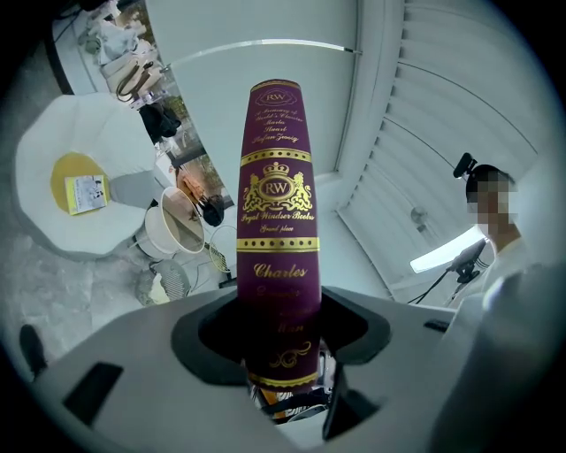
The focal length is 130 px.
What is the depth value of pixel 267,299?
0.067 m
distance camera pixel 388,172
1.518 m
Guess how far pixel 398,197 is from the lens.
1.521 m
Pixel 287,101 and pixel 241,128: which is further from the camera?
pixel 241,128
